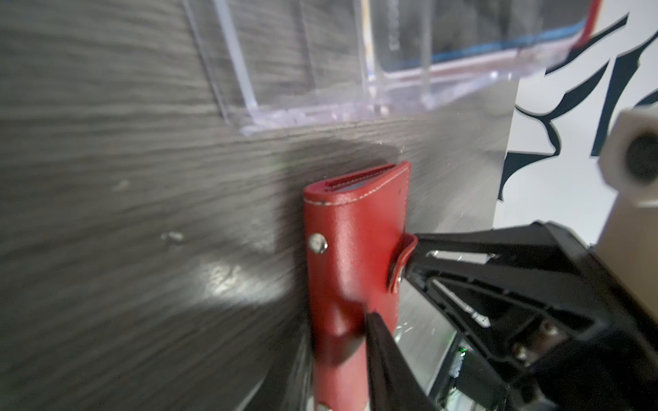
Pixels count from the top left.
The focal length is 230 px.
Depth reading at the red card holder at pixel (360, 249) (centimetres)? 8.2 centimeters.
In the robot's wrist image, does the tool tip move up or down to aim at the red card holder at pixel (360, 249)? Up.
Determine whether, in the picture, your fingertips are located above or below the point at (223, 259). Below.
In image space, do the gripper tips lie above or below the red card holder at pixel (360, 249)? Below.
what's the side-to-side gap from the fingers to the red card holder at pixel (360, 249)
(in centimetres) 1.0 centimeters right.
